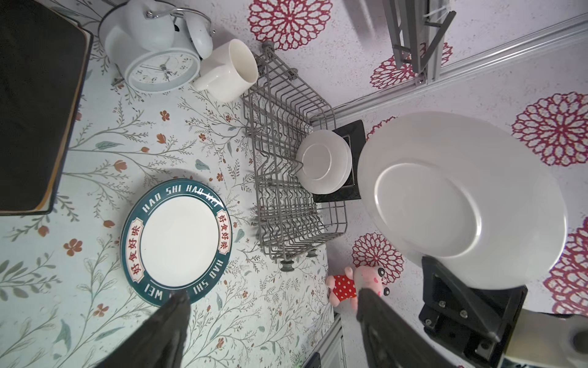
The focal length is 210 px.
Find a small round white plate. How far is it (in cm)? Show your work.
Pixel: (323, 154)
Opposite edges: (324, 130), (324, 193)
Size in pixels = 193 - 130 = 63 px
True size ~ 17.4 cm
Distance = focal length * true size / size in pixels = 210 * 17.4 / 63 = 58.0 cm
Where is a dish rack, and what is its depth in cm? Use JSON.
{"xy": [286, 110], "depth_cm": 63.6}
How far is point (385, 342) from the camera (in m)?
0.069
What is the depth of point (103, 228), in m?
0.254
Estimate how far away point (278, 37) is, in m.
0.448
